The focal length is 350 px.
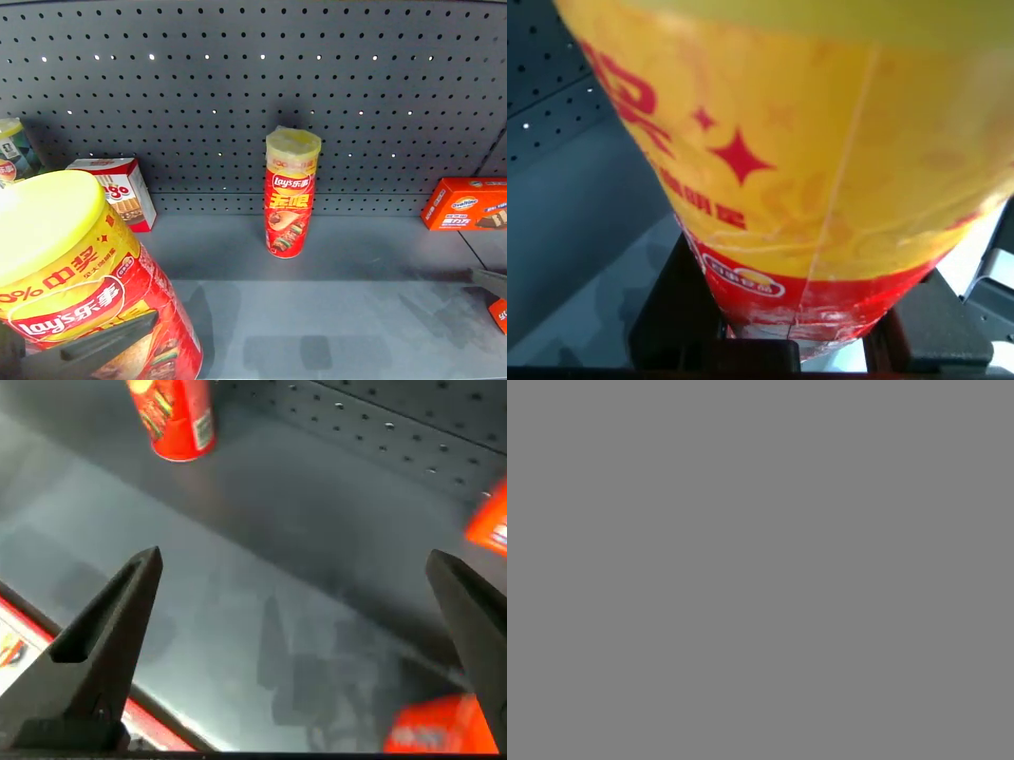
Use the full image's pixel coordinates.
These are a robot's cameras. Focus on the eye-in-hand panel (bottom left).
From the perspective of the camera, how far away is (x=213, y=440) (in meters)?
0.362

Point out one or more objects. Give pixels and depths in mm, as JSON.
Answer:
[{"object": "standing can", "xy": [174, 418], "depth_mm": 304}]

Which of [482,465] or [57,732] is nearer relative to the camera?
[57,732]

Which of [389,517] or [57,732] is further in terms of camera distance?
[389,517]

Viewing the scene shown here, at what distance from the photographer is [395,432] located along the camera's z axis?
30.9cm

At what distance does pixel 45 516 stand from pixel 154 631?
0.162 m

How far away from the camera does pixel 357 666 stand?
0.264 meters

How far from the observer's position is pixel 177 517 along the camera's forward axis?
1.095ft

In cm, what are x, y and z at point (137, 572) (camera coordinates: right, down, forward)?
(-3.5, 0.1, 10.5)

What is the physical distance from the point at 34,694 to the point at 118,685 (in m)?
0.022

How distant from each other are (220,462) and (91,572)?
0.165m

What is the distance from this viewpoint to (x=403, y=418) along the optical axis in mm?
297

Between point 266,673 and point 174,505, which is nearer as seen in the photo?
point 266,673

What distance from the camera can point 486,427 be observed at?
262 mm

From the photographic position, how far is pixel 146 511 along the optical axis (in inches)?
13.24

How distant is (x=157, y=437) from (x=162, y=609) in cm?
16.3

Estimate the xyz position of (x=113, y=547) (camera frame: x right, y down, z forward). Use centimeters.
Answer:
(-12.7, -2.1, 31.9)

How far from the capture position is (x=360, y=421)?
0.323 meters
